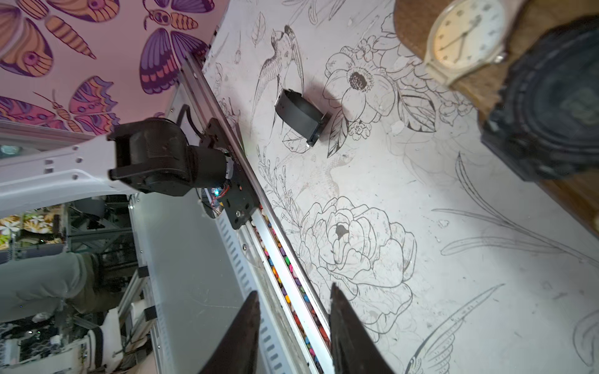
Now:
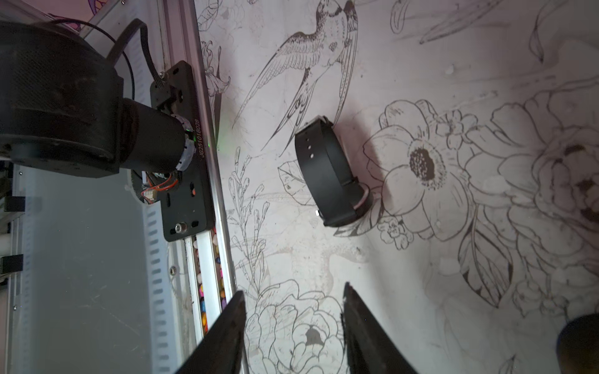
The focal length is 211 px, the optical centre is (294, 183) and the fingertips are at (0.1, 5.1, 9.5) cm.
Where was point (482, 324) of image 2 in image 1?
[432, 147]
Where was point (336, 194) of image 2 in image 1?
[314, 127]
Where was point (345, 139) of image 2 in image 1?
[311, 97]
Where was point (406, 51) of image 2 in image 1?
[324, 29]
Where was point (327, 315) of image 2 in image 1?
[343, 210]
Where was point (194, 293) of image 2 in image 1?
[262, 255]
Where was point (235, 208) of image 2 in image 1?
[267, 183]
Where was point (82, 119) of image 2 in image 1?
[174, 157]
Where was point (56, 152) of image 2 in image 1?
[164, 177]
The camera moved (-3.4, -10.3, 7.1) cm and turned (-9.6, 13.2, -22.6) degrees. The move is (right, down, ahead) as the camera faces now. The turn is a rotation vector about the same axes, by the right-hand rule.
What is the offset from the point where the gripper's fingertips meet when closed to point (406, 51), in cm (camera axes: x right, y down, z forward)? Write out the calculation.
Same point in image 1: (324, 29)
Lens distortion: small, but non-square pixels can throw off triangulation
Depth by eye: about 16.4 cm
Right of the camera: about 8.8 cm
Down from the camera: about -9.6 cm
From the fingertips = (right, down, depth) - fingertips = (8.8, -9.6, 16.4) - (0.1, 5.1, 9.5) = (8.7, -14.7, 6.9) cm
If I closed now, would that point be between the fingertips? no
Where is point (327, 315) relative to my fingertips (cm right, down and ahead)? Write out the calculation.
Same point in image 1: (343, 210)
Lens distortion: small
With the camera's turn undone = (343, 210) rotated by (9.6, -13.2, 22.6) degrees = (288, 182)
Disparity in y = 182 - 315 = -133 px
Pixels from centre = 182 - 183 = -1 px
Depth = (focal length * move down - pixels from centre * move ahead) / disparity = (211 * (-10.3) - (-1) * 7.1) / (-133) = (-2173.3 - (-7.1)) / (-133) = -2166.2 / (-133) = 16.3 cm
Right of the camera: about 2.5 cm
Down from the camera: about 9.6 cm
From the fingertips = (right, down, depth) - fingertips = (2.5, 9.6, 16.3) - (0.1, 5.1, 9.5) = (2.4, 4.5, 6.8) cm
If I closed now, would that point be between the fingertips? no
